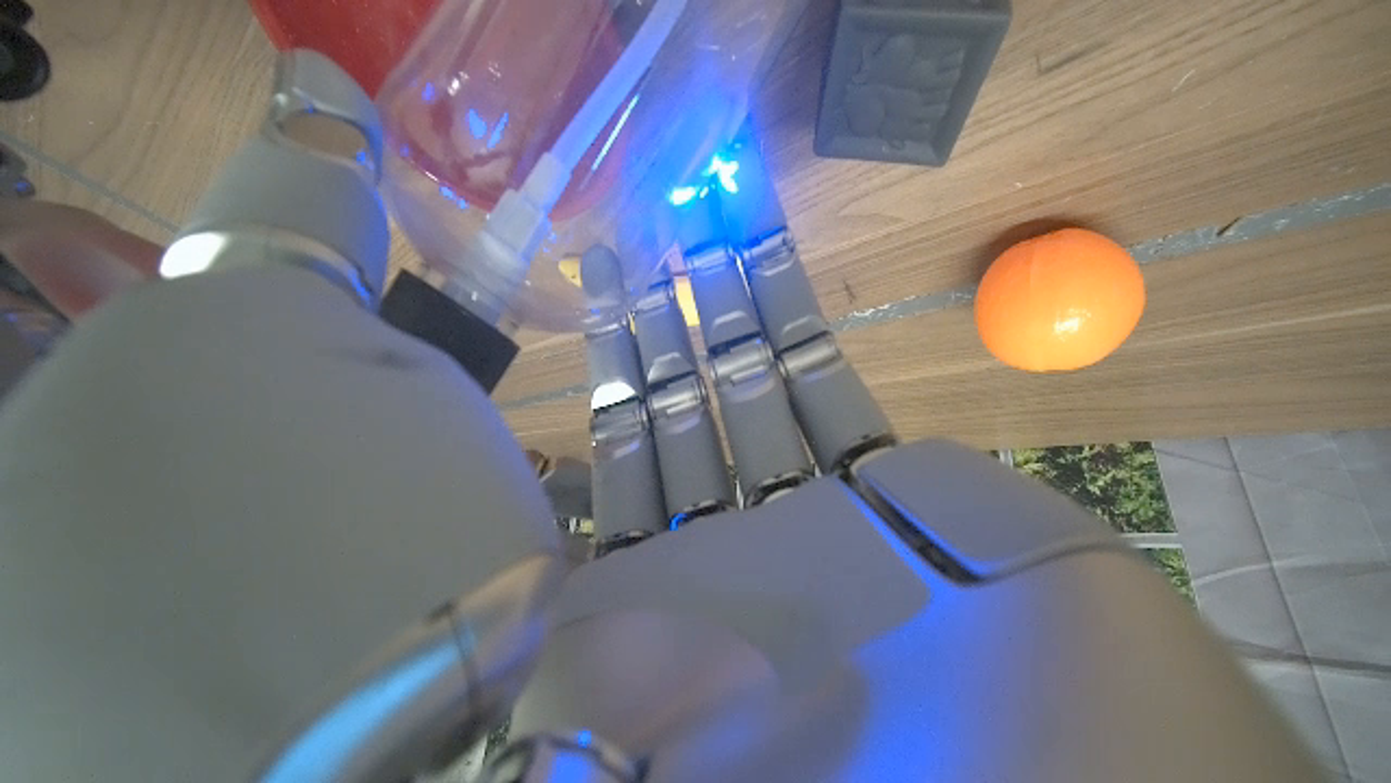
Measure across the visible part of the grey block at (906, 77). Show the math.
True size: about 5.6 cm
Edge pixels: (824, 70), (980, 85)
Size in pixels = sqrt((980 - 824)^2 + (85 - 70)^2) = 157 px
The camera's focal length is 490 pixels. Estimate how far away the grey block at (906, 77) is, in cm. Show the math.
Distance = focal length * true size / size in pixels = 490 * 5.6 / 157 = 17.5 cm
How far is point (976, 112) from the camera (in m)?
0.236
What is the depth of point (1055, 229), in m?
0.283
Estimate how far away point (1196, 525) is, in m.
0.413
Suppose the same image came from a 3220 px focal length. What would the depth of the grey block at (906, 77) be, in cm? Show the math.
Distance = focal length * true size / size in pixels = 3220 * 5.6 / 157 = 114.9 cm
